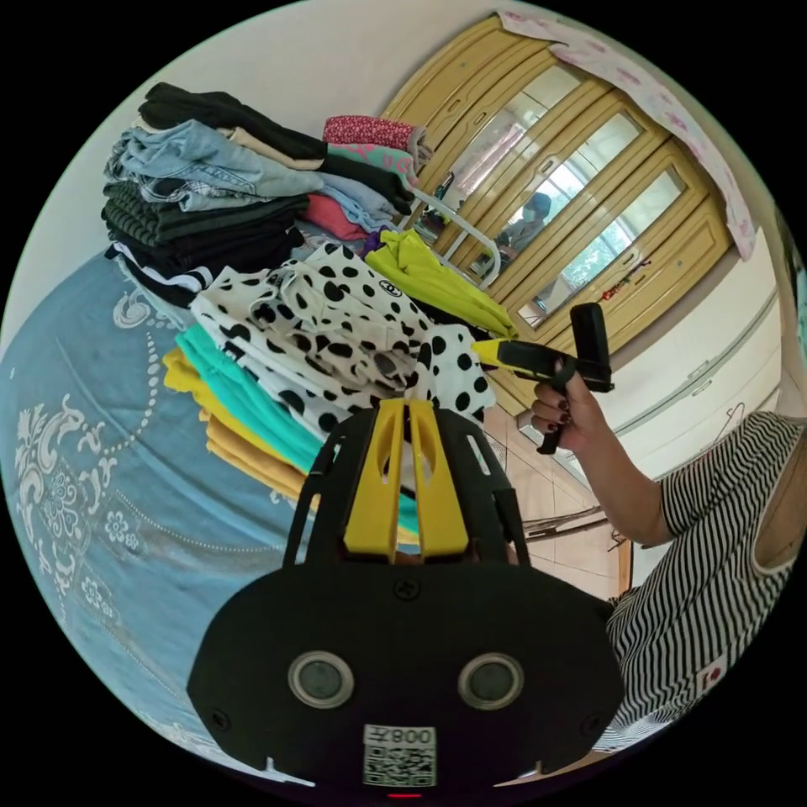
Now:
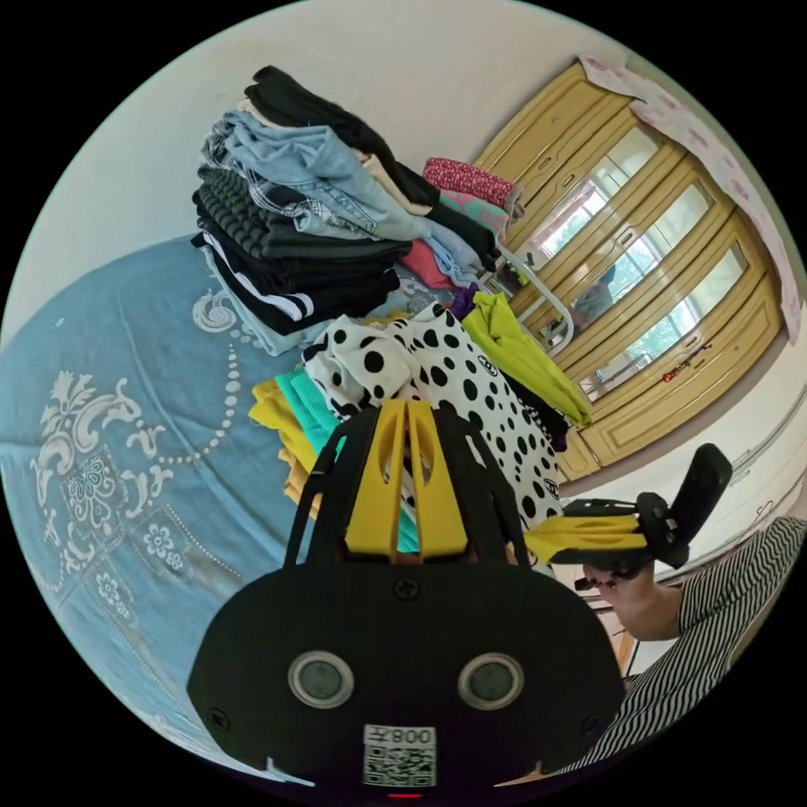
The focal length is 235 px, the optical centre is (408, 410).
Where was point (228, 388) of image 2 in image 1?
[149, 371]
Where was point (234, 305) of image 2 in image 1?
[147, 298]
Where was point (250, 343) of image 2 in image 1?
[164, 327]
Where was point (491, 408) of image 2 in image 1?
[392, 324]
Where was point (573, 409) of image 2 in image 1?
[497, 325]
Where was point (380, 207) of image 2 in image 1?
[252, 168]
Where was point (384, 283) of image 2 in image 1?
[285, 241]
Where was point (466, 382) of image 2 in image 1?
[363, 304]
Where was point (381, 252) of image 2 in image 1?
[274, 212]
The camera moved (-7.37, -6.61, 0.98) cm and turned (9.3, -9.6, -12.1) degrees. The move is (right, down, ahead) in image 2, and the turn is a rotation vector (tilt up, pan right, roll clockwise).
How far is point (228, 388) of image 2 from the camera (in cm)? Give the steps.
Same point in image 1: (149, 371)
Lens distortion: too large to triangulate
Estimated depth ~ 31.1 cm
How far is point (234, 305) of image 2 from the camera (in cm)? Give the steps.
Same point in image 1: (147, 298)
Lens distortion: too large to triangulate
Estimated depth ~ 37.7 cm
